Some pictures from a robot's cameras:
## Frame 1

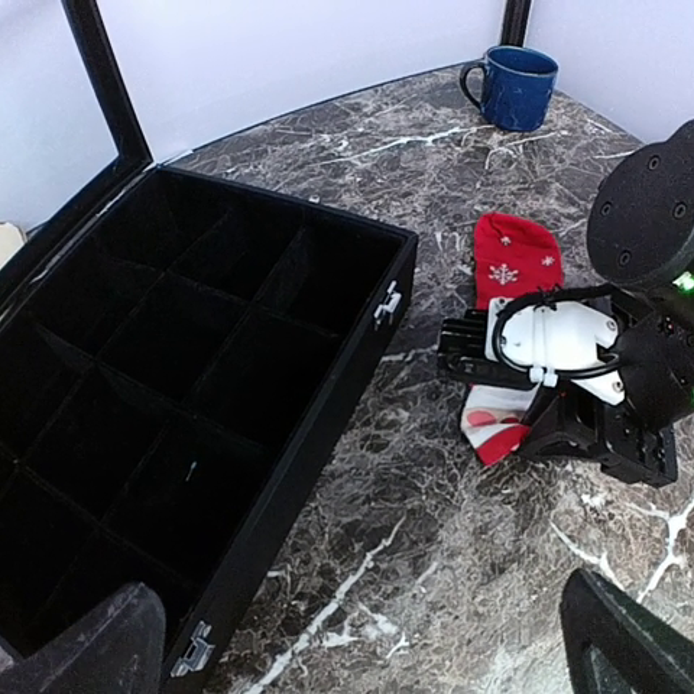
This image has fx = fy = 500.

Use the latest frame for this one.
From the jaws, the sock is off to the right as seen in the photo.
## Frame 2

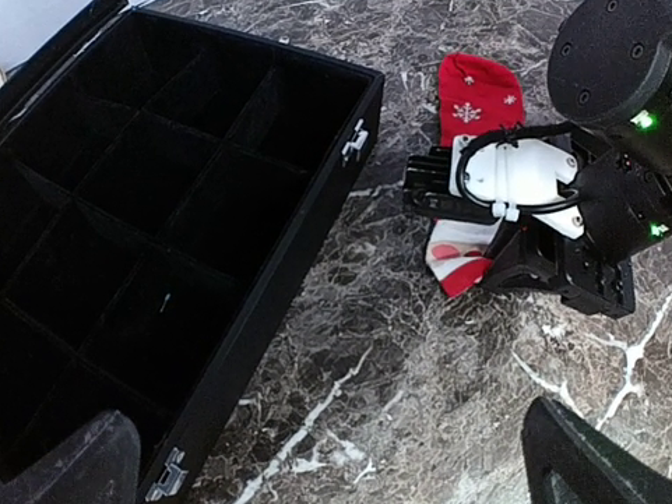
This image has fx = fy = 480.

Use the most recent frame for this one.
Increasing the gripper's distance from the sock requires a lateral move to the left.
